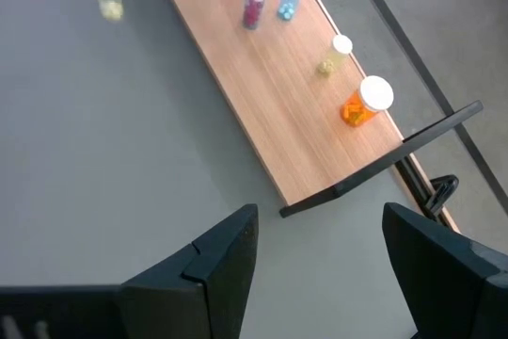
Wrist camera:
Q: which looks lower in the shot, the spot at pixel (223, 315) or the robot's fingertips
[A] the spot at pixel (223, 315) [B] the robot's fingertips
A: [A]
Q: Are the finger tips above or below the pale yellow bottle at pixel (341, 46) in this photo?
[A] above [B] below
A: [B]
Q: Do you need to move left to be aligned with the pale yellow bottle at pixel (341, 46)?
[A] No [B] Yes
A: [A]
